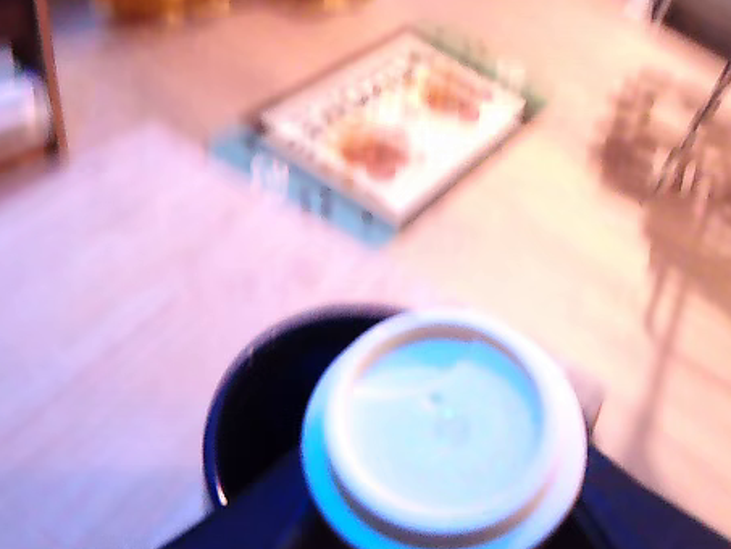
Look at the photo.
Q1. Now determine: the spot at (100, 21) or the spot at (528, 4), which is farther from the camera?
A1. spot at (528, 4)

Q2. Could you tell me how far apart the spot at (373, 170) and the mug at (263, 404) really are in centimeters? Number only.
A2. 132

